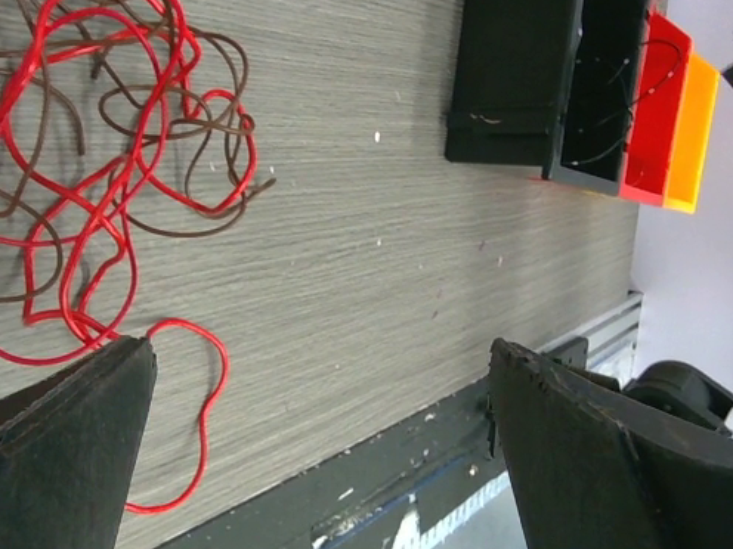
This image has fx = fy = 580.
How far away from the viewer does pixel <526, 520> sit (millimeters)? Depth: 124 mm.
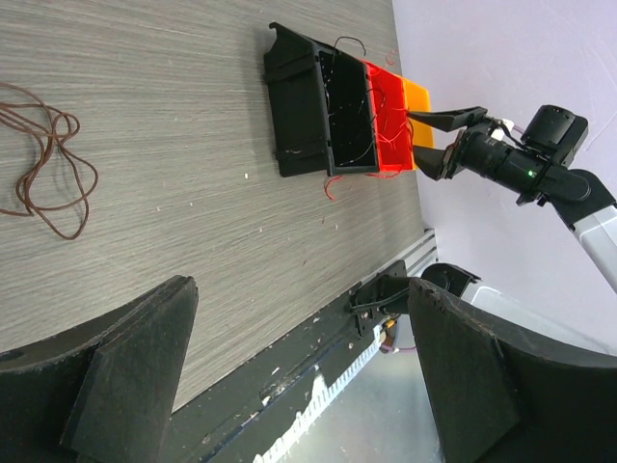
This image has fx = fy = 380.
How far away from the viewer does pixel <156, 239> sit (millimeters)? Depth: 322 mm.
